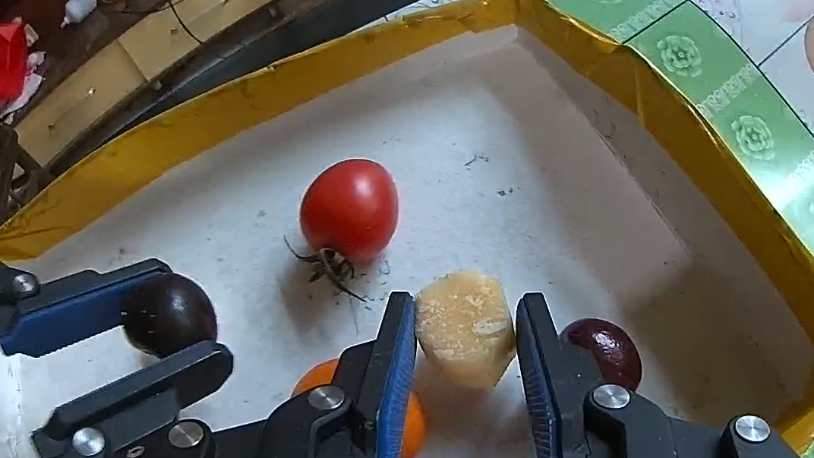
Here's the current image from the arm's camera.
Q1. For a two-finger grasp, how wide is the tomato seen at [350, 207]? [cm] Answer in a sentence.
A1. To grasp the tomato seen at [350, 207], the gripper must open about 3.0 centimetres.

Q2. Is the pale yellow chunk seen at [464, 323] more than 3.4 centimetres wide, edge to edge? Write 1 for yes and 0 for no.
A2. 0

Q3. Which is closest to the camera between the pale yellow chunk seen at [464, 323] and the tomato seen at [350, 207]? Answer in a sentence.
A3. In the comparison between the pale yellow chunk seen at [464, 323] and the tomato seen at [350, 207], the closer to the camera is the pale yellow chunk.

